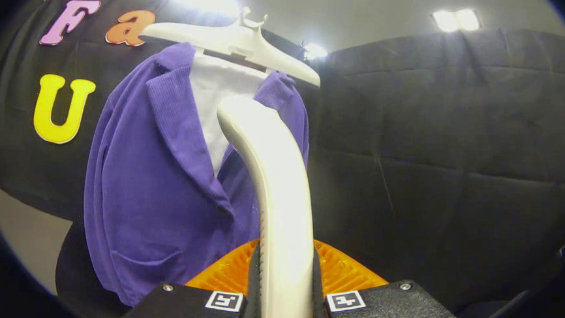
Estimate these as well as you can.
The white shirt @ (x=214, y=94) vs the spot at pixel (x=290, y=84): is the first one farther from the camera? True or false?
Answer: false
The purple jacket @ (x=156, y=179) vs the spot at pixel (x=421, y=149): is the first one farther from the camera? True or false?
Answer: false
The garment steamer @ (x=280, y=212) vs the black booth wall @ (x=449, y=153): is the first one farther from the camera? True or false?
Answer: false
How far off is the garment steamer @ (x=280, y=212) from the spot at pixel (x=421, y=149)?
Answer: roughly 661 millimetres
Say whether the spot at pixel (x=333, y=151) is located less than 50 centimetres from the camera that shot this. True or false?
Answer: false
